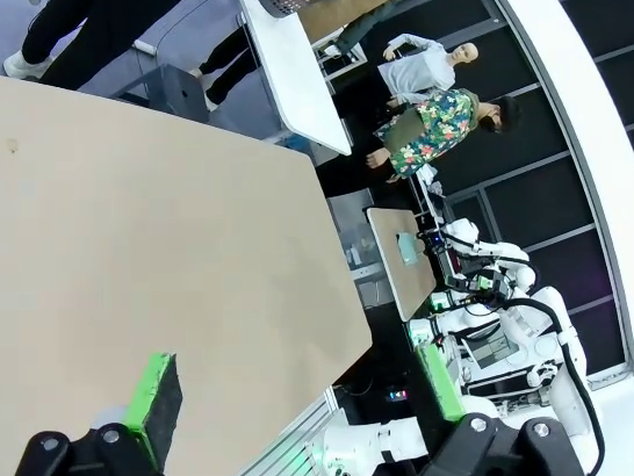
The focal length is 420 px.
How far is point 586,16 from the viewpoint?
376.6 centimetres

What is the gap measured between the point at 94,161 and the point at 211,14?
2.912m

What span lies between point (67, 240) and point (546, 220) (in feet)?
16.408

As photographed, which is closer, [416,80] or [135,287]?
[135,287]

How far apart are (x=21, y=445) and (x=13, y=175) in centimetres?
29.6

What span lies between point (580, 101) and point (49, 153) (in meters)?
5.050

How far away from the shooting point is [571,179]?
4273 mm

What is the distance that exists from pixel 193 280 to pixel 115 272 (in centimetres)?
14.9

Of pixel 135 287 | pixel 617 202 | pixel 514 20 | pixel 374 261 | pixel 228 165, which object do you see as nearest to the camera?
pixel 135 287

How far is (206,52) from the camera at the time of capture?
8.554 feet

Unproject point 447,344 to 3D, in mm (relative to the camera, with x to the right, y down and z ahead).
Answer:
(829, 666, 2517)

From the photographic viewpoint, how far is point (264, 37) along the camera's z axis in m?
1.305

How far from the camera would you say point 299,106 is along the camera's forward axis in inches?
53.46

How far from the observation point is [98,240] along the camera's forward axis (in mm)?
482

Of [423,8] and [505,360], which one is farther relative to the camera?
[423,8]

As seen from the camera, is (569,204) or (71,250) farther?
(569,204)

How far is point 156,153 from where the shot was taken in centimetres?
63.6

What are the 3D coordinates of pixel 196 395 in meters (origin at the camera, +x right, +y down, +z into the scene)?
(-0.167, 0.221, 0.547)

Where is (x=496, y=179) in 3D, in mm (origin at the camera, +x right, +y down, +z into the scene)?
(2136, -696, 4669)

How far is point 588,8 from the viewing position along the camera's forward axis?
3.741 metres

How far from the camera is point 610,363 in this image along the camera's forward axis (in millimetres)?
4083

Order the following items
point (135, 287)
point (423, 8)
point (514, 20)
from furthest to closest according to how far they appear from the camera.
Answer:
point (423, 8) → point (514, 20) → point (135, 287)

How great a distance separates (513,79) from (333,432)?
4796 mm
